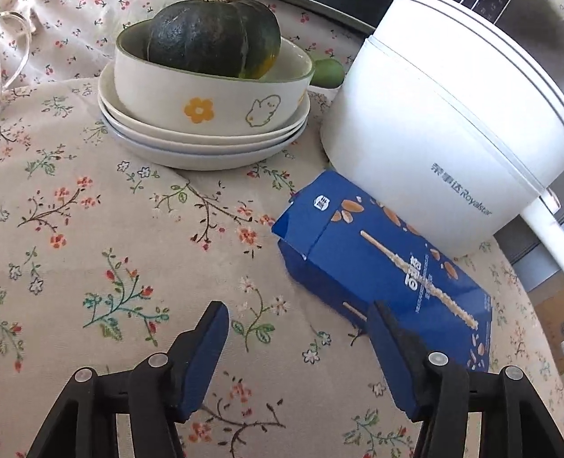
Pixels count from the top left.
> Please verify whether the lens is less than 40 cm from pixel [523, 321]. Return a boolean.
True
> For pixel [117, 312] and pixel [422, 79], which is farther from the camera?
pixel [422, 79]
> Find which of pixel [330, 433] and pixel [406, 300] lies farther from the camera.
pixel [406, 300]
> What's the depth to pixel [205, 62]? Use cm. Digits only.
13.8
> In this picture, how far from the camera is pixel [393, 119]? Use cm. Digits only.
16.8
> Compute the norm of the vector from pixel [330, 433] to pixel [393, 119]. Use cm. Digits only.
19.5
